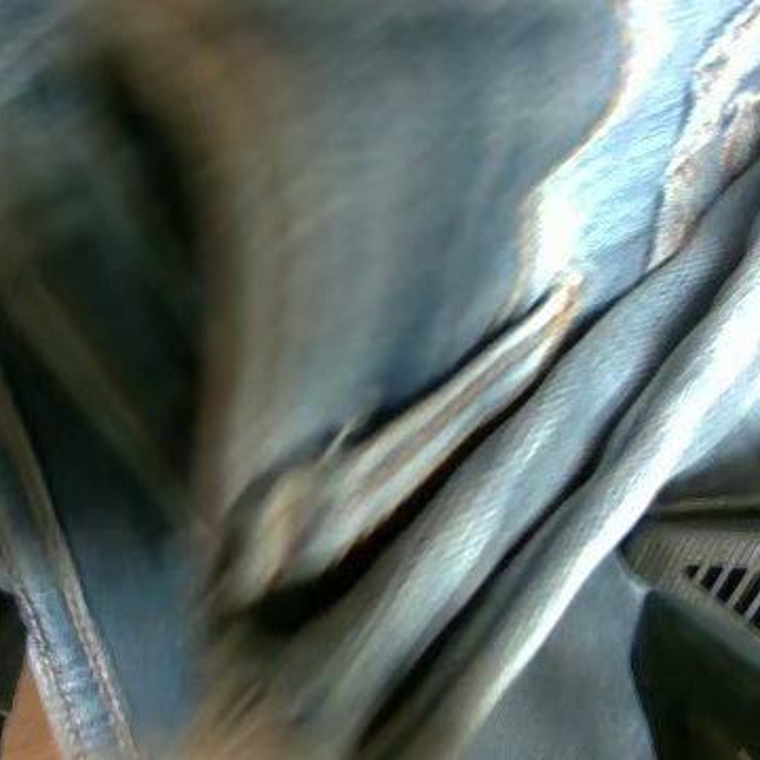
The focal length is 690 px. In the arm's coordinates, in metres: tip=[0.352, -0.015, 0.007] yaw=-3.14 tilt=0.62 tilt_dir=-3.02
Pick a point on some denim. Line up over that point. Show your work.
Denim: at (347, 283)
Where the gripper would land: (241, 543)
Offset right in the picture ≈ 0.021 m
Offset up in the picture ≈ 0.040 m
Picture right, in the arm's axes = (cos(yaw), sin(yaw)) = (cos(-3.14), sin(-3.14)) = (-1.000, -0.002)
Picture up, in the arm's axes = (-sin(yaw), cos(yaw)) = (0.002, -1.000)
Move = offset right · picture right + offset up · picture up = 0.021 · (-1.000, -0.002) + 0.040 · (0.002, -1.000) = (-0.021, -0.040) m
Target = tip + move = (0.352, -0.015) + (-0.021, -0.040) = (0.331, -0.055) m
Distance to move = √((-0.021)² + (-0.040)²) = 0.045 m
Lined up before the move (within 0.02 m)? 0.045 ≥ 0.02, so no
